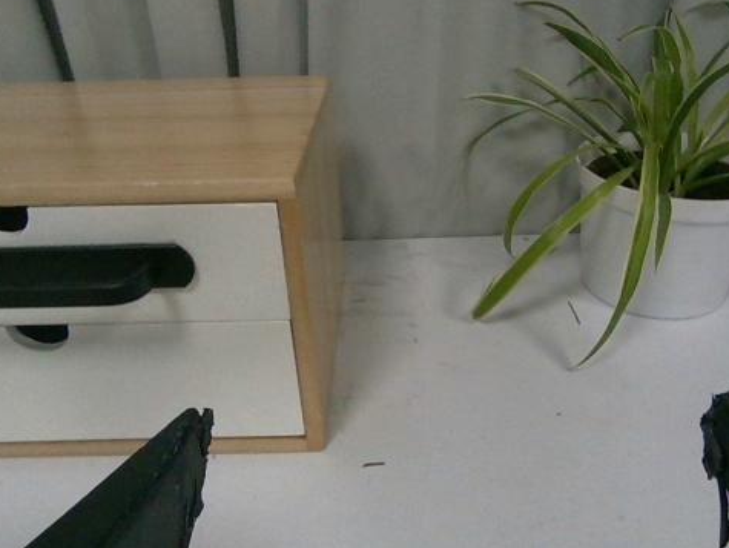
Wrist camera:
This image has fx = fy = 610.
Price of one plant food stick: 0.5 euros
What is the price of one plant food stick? One plant food stick costs 0.5 euros.
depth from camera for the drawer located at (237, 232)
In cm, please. 34.6 cm
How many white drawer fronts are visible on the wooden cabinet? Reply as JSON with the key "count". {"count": 2}
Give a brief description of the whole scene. A light wooden cabinet with white fronts stands on the left of a white surface, and a leafy green plant in a white pot is on the right. A pale grey curtain hangs behind them. Dark gripper fingers show at the lower edges of the view.
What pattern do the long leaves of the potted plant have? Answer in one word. Striped
